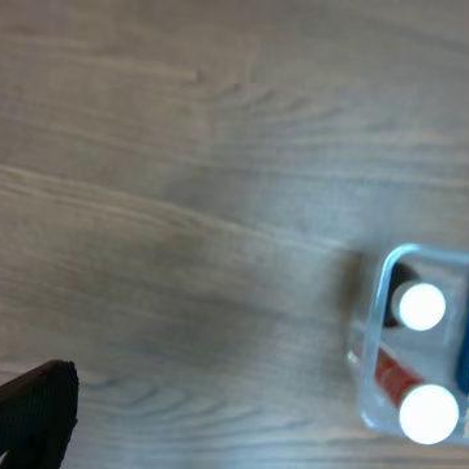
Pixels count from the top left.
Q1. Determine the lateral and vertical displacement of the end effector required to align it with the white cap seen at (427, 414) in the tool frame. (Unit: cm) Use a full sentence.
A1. In the plane at right angles to the fingers, the tool must move to align with the white cap seen at (427, 414) by 8.8 centimetres right and 12.9 centimetres down.

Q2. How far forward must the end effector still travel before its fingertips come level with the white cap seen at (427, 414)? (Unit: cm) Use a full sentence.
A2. Depth-wise, along the approach, the white cap seen at (427, 414) lies in front of the fingers by 10.3 centimetres.

